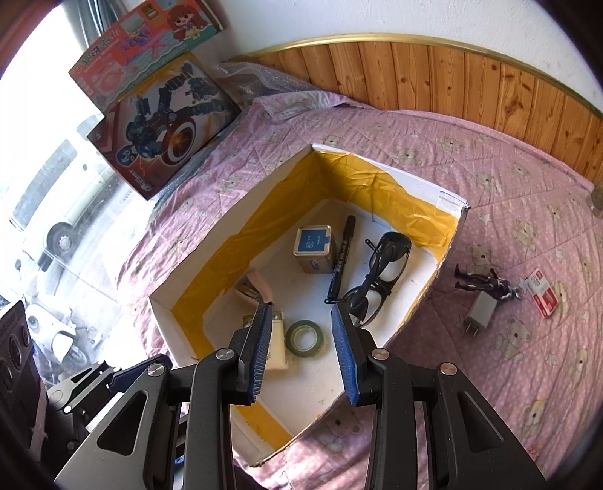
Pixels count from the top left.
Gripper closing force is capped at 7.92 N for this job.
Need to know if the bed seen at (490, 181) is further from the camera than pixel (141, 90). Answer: no
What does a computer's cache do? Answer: It keeps frequently used data close at hand so it can be read faster.
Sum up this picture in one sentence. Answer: A black two-fingered gripper hovers over an open white box of small items sitting on a pink patterned bed cover.
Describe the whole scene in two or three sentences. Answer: A wrist-style view shows a black gripper with blue-tipped fingers above an open box lined with yellow tape, holding glasses, a pen, a roll of tape and a few small items. The box rests on a pink quilted cover, with a small figure, a grey plug-like block and a red and white packet to its right. Two colourful toy boxes stand at the upper left, and a curved wooden panel runs along the back.
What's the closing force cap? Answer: 7.92 N
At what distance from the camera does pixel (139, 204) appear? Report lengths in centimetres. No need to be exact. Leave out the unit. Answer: 61
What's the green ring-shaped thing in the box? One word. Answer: Tape
